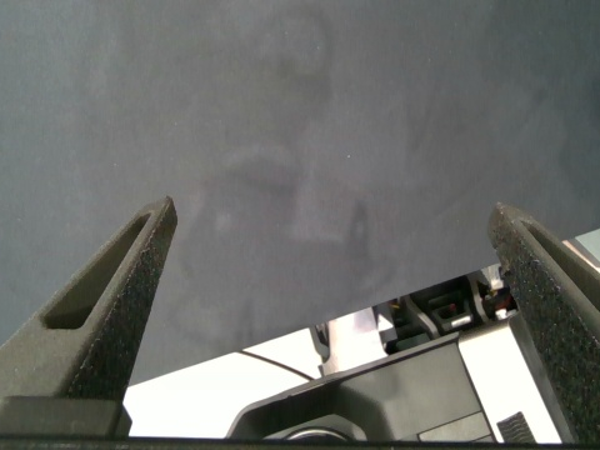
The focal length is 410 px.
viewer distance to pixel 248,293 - 29.0 cm
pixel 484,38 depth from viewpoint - 28.6 cm
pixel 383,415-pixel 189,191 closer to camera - Pixel 189,191
